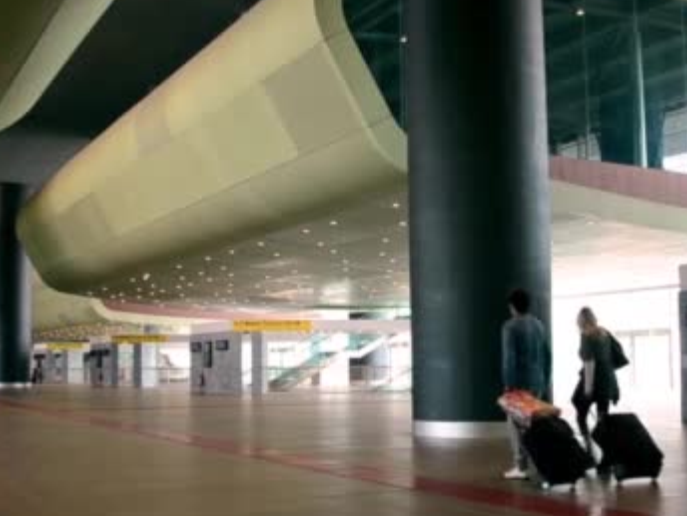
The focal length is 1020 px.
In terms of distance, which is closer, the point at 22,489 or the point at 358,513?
the point at 358,513

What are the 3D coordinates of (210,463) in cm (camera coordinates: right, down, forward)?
(-152, 235, 1163)

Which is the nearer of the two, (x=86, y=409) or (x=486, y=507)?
(x=486, y=507)

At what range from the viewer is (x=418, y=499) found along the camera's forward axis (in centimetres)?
828

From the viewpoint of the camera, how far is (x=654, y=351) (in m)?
46.5

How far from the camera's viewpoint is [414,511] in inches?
301

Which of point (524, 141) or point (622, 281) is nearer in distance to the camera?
point (524, 141)

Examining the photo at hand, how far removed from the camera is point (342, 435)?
625 inches

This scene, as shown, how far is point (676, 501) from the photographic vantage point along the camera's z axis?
785cm

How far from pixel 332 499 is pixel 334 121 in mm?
14396

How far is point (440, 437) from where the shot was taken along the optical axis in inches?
571

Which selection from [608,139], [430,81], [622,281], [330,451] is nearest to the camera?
[330,451]

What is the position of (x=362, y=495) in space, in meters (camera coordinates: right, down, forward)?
(0.16, 2.02, 8.61)

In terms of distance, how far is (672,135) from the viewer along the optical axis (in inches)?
1065

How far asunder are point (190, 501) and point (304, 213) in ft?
61.7

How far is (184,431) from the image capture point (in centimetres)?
1750

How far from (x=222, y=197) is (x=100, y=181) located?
32.3 feet

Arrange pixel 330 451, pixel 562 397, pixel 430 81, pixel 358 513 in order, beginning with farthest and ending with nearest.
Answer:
1. pixel 562 397
2. pixel 430 81
3. pixel 330 451
4. pixel 358 513

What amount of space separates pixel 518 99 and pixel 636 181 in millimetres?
12096

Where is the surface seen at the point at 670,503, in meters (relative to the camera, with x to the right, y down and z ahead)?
(2.52, 1.89, 7.75)

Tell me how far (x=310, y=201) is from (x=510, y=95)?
439 inches

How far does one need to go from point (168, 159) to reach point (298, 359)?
65.8 ft

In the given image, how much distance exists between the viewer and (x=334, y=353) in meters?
50.2
